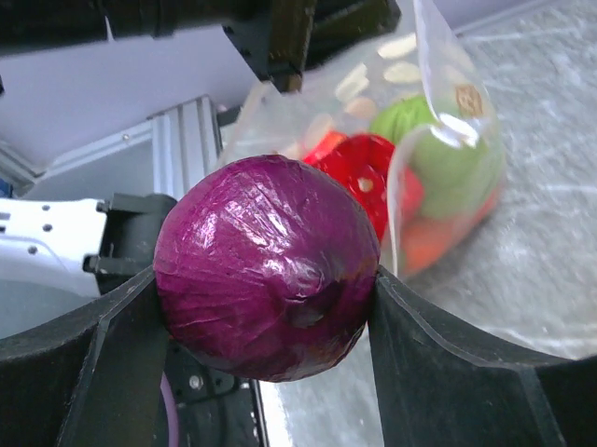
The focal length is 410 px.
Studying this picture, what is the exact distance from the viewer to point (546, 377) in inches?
1.73

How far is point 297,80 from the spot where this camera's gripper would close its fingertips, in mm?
84

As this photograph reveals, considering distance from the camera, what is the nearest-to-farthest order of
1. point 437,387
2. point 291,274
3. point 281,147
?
1. point 437,387
2. point 291,274
3. point 281,147

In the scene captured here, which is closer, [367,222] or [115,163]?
[367,222]

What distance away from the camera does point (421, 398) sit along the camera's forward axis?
0.082 m

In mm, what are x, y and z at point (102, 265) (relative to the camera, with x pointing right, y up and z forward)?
(-136, -29, 275)

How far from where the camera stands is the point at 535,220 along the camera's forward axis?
0.373 meters

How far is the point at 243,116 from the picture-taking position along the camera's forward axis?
53.6 centimetres

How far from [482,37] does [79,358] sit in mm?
560

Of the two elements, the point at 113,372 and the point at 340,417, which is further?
the point at 340,417

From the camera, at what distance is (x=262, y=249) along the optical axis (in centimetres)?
10.8

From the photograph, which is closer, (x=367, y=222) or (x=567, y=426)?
(x=567, y=426)

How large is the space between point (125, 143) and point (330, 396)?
44.1 centimetres

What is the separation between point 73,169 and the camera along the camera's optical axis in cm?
57.4

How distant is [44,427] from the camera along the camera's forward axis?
0.206 feet

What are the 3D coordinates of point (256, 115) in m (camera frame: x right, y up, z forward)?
(-0.055, 0.144, 0.533)

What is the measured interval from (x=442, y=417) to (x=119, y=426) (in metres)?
0.069

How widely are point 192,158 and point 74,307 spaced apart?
0.741ft

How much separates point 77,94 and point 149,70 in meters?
0.102

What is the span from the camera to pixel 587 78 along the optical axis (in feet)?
1.414

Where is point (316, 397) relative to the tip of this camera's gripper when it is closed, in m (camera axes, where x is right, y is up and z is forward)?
(0.025, -0.131, 0.198)

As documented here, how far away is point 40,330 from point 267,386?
0.304 metres

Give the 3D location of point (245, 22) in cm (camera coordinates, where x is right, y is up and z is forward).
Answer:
(-2.2, 8.4, 16.8)

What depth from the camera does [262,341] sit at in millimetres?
106

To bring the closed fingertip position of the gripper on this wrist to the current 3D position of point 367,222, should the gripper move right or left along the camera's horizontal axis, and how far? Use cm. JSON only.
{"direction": "right", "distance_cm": 3.2}

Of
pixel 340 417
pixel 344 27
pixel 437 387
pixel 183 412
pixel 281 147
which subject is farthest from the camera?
pixel 281 147

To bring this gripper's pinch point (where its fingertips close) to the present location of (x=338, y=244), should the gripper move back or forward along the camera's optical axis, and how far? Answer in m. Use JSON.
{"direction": "back", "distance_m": 0.036}
